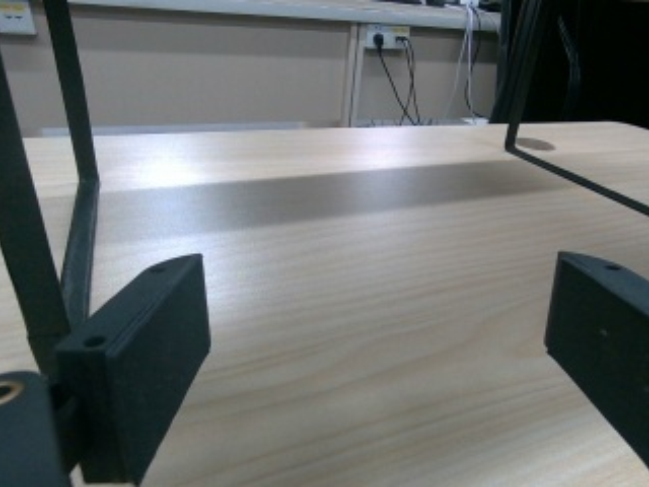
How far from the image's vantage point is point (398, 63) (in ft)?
4.818

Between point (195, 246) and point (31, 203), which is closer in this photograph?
point (31, 203)

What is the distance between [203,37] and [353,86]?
48.2 cm

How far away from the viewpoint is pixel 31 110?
4.035 ft

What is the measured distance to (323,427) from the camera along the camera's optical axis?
0.180 m

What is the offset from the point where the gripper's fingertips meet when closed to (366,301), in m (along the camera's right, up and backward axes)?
(0.010, -0.027, -0.146)

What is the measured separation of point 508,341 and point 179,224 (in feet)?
0.777

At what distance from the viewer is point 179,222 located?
331 millimetres

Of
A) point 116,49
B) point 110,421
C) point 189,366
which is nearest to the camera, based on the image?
point 110,421

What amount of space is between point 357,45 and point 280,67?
25.7cm

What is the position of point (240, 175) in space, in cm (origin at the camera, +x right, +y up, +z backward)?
(-7.9, 6.4, -42.0)

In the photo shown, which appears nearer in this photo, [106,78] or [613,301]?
[613,301]

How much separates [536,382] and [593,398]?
0.138 meters

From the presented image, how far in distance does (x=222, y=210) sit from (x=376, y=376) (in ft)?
0.664

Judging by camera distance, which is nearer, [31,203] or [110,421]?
[110,421]

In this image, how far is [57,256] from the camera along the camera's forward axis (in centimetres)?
28.7

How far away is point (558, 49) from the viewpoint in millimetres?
1245

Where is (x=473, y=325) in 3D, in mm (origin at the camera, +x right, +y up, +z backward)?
(84, -46, -243)

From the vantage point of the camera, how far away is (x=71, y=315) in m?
0.223

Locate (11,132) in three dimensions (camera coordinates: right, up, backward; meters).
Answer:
(-0.106, 0.037, -0.151)

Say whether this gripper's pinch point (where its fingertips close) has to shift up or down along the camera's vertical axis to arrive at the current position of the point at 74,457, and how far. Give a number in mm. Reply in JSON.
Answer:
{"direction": "down", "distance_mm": 24}

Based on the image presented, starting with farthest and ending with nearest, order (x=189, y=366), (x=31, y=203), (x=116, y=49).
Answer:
(x=116, y=49)
(x=31, y=203)
(x=189, y=366)

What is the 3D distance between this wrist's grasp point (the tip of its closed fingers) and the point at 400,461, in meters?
0.097

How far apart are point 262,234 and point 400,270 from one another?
10.3 centimetres

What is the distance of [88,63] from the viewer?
1.192 metres

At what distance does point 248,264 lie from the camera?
0.933 feet

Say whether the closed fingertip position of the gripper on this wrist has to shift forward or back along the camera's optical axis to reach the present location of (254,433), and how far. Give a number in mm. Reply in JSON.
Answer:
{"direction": "forward", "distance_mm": 64}
